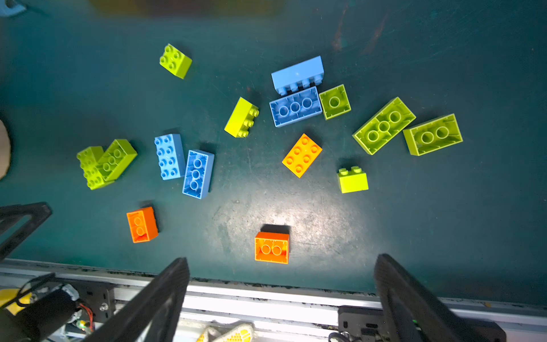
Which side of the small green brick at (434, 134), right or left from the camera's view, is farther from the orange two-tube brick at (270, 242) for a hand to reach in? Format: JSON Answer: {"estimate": "right"}
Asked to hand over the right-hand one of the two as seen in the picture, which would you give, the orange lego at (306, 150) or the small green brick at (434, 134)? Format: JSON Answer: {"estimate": "the small green brick"}
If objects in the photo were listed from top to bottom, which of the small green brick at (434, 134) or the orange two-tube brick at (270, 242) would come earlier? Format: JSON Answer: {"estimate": "the small green brick"}
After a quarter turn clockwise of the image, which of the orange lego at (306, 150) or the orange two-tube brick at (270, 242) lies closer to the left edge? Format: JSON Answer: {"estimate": "the orange two-tube brick"}
